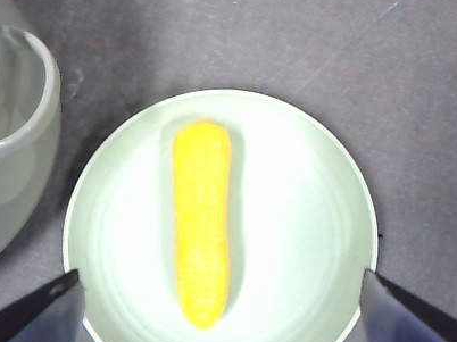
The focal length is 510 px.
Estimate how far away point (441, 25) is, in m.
0.394
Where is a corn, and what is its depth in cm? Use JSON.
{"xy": [202, 144], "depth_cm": 33.0}
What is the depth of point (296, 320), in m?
0.331
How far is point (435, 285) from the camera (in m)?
0.338
